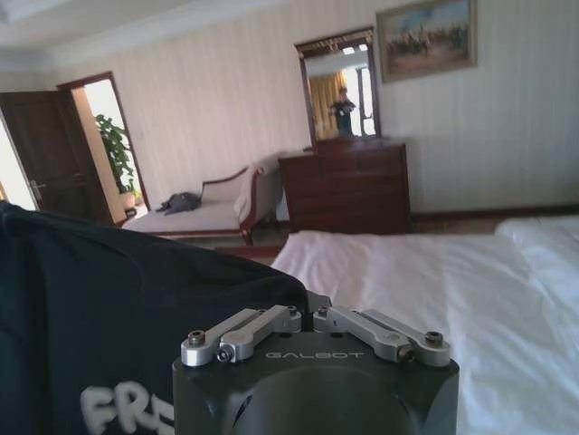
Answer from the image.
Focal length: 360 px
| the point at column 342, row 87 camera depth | 3.4m |
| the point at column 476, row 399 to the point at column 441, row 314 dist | 0.3m |
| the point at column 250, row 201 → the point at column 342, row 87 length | 1.4m |
